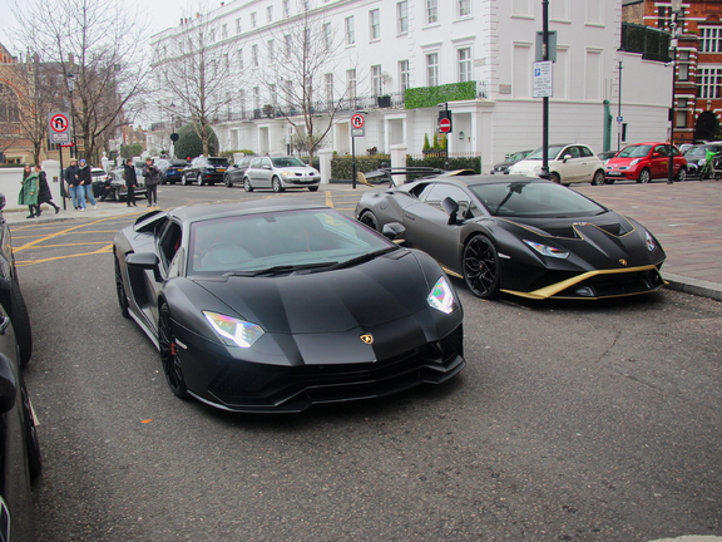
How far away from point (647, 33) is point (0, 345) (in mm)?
48910

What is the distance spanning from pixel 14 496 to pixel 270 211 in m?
3.40

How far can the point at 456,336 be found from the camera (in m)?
4.05

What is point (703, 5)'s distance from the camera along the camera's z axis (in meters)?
62.0

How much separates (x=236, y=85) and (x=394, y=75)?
22477 millimetres

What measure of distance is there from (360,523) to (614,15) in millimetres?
44579

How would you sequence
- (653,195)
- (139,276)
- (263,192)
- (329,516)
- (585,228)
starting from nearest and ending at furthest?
(329,516) → (139,276) → (585,228) → (653,195) → (263,192)

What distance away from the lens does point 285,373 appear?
3429 mm

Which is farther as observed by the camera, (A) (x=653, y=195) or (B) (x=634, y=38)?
(B) (x=634, y=38)

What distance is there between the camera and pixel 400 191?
878 centimetres

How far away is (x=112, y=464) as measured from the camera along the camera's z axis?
3.27 m

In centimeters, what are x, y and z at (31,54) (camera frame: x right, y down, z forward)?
(-1705, -1121, 3212)

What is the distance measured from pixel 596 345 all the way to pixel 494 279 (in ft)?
5.37

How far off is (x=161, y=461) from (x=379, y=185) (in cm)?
2274

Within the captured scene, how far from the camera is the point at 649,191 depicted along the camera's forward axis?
68.4ft

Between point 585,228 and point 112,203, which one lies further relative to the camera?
point 112,203

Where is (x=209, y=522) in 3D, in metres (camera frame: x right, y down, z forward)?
(-0.66, 1.10, 2.71)

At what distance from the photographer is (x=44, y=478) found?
314 cm

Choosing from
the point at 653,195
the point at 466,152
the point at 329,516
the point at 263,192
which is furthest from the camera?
the point at 466,152

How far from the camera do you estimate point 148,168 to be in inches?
891

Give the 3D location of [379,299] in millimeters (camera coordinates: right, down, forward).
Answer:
(113, 175, 3854)

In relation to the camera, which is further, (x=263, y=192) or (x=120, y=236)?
(x=263, y=192)

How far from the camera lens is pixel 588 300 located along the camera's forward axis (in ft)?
21.7
